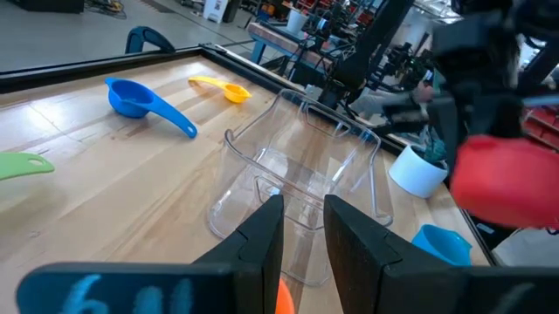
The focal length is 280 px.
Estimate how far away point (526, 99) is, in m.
0.247
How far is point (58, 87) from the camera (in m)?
0.387
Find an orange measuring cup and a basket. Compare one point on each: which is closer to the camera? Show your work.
Orange measuring cup: at (238, 94), depth ≈ 58.9 cm
Basket: at (300, 156), depth ≈ 51.6 cm
Depths: 51.6 < 58.9
Closer: basket
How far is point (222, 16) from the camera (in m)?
4.979
